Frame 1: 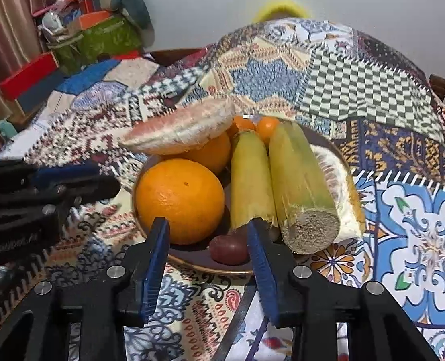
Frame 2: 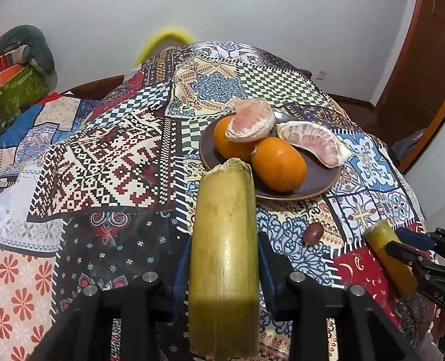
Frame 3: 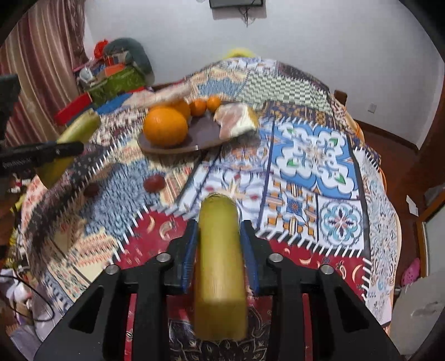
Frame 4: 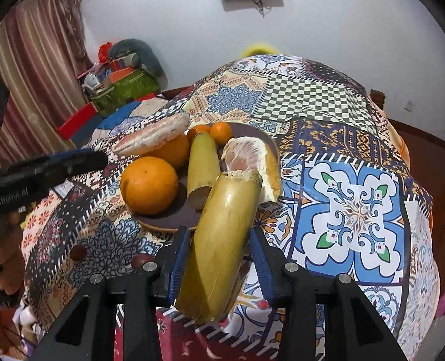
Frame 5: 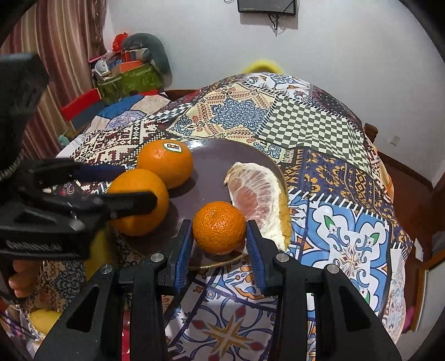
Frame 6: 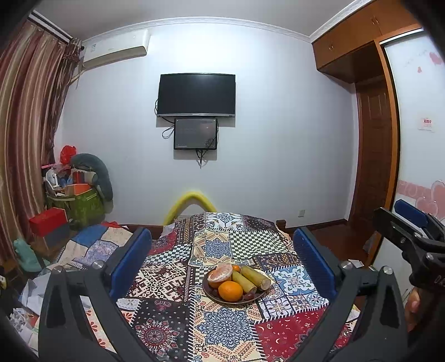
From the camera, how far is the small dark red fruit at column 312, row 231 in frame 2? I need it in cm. 19.0
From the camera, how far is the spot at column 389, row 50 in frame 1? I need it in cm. 40.9
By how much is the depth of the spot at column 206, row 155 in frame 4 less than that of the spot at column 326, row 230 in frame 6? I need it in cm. 171.9
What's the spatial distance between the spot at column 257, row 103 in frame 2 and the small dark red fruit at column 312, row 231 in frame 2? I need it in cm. 15.6
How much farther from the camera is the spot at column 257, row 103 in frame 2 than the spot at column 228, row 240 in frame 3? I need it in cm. 12.7
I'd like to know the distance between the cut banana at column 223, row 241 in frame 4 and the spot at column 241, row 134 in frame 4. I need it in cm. 16.9
